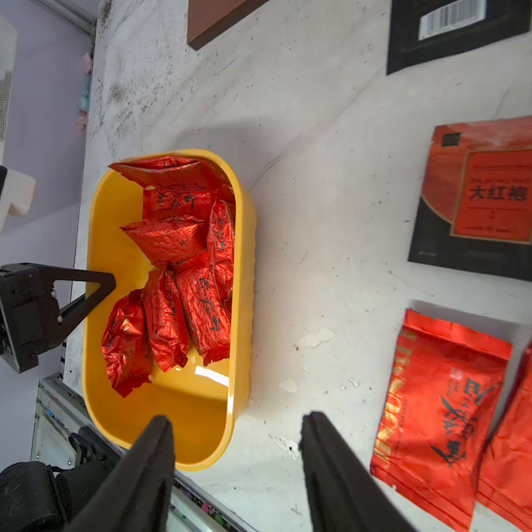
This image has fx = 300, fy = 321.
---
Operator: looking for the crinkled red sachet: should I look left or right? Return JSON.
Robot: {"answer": "left"}
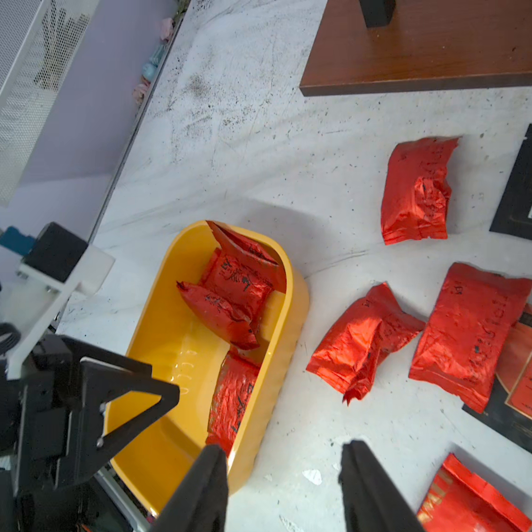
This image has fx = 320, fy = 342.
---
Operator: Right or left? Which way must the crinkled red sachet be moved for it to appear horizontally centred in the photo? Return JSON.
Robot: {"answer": "left"}
